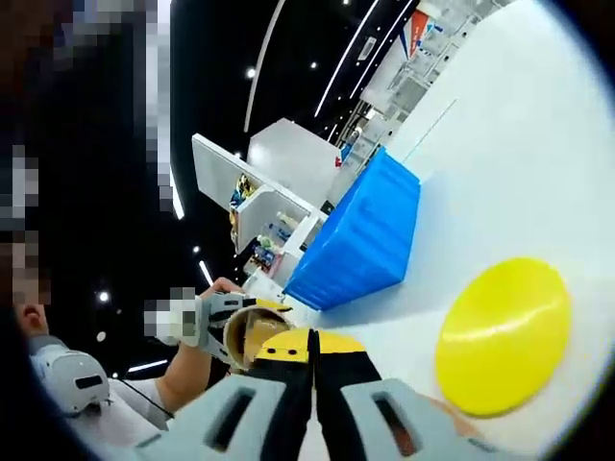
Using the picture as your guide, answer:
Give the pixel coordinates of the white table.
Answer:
(500, 154)

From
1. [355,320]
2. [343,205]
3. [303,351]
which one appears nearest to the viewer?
[303,351]

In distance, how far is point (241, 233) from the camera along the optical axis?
1.45 metres

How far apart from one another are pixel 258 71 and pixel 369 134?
5.800 feet

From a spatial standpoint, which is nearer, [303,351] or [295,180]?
[303,351]

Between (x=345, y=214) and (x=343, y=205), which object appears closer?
(x=345, y=214)

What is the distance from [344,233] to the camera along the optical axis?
0.15 meters

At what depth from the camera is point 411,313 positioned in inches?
4.87

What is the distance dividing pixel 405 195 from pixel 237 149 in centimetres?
373.4

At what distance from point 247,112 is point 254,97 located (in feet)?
0.91

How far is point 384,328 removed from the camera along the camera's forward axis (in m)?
0.14

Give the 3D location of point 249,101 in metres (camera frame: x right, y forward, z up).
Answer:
(-1.033, 2.472, 1.963)

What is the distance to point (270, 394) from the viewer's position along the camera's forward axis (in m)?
0.05

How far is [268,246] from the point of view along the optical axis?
1250 mm

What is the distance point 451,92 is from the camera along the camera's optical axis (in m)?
0.30

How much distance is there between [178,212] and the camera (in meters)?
2.37

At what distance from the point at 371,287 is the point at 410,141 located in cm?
43.5

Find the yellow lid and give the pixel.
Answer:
[502, 336]

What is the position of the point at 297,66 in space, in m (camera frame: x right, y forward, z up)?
(-0.403, 2.992, 3.234)
